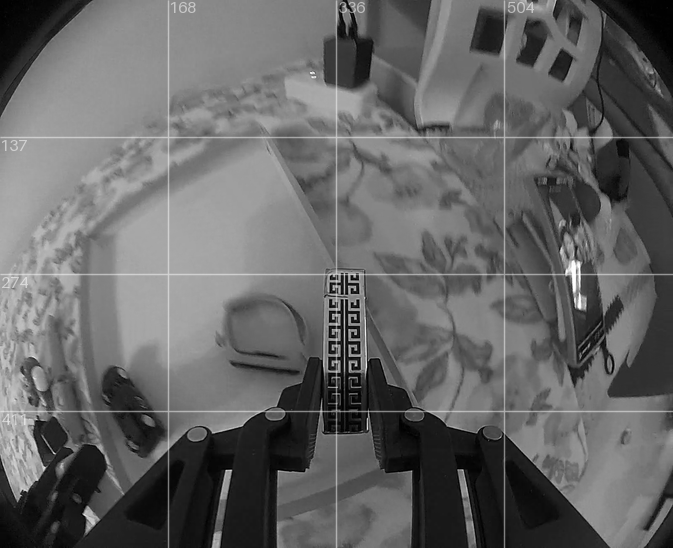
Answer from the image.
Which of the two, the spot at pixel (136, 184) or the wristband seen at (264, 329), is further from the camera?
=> the spot at pixel (136, 184)
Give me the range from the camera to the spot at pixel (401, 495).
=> 13.4 cm
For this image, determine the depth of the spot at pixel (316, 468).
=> 14.1 cm
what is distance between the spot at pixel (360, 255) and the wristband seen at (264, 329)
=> 8.5 cm
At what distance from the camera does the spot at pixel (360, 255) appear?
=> 18.7 cm
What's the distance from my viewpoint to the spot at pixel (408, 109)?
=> 32.1 cm
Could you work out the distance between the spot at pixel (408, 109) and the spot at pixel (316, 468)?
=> 46.2 cm
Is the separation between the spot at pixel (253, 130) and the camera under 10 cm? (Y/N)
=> N
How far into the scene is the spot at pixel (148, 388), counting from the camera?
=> 15.4 cm
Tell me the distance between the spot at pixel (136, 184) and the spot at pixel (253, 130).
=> 17.2 cm
